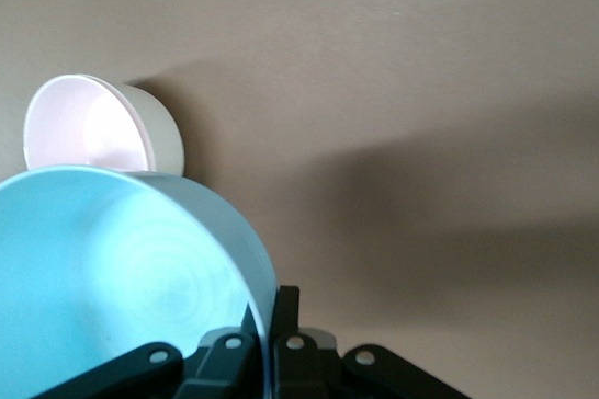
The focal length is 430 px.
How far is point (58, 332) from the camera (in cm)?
16.6
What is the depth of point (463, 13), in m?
0.230
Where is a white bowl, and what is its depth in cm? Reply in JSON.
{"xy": [85, 120], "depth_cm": 33.3}
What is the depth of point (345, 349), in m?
0.299
